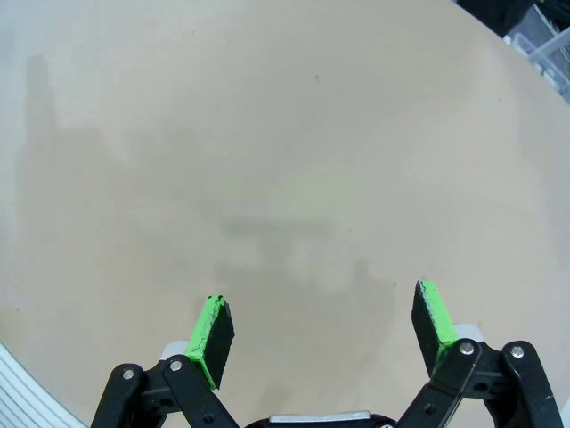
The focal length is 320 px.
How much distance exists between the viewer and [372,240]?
0.850 feet

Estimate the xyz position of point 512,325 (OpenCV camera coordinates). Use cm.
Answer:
(22.3, 9.8, 24.5)

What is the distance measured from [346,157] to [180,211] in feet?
0.487

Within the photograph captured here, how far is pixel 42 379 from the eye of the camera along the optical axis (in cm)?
24.2

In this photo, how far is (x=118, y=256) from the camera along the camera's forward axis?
0.854 ft

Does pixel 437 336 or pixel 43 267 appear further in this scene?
pixel 43 267

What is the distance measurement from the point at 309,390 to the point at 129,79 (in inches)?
13.32

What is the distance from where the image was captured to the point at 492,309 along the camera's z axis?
9.76 inches

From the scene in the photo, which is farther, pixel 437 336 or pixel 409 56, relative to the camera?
pixel 409 56

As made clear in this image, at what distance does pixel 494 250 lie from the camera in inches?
10.06

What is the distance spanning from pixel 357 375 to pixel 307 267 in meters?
0.101

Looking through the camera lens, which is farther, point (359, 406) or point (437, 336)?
point (359, 406)

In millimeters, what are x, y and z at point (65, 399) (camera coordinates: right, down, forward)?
(-215, 177, 240)

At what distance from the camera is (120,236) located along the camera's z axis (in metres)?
0.263

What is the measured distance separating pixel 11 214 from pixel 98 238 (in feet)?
0.434

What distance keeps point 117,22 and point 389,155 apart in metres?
0.342

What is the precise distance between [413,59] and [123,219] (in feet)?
1.051

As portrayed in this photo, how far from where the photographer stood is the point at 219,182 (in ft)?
0.880

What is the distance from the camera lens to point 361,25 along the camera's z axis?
29.0cm

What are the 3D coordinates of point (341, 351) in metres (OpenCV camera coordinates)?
(0.050, 0.104, 0.247)

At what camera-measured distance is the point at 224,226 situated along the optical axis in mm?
263
